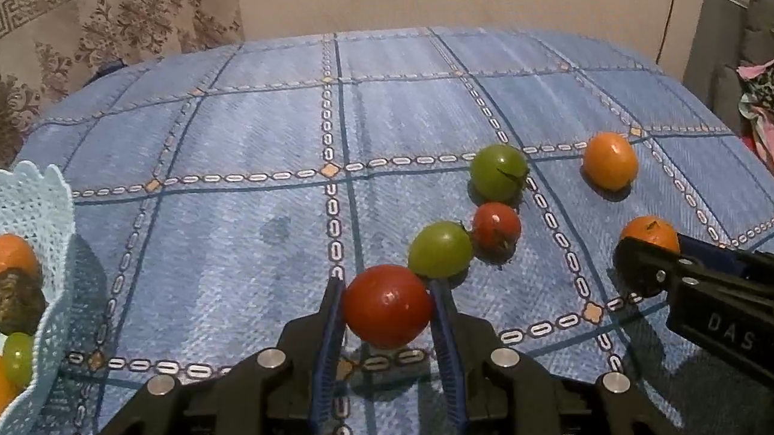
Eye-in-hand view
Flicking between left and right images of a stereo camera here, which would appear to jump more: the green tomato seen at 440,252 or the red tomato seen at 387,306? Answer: the red tomato
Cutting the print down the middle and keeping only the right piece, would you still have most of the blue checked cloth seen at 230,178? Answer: no
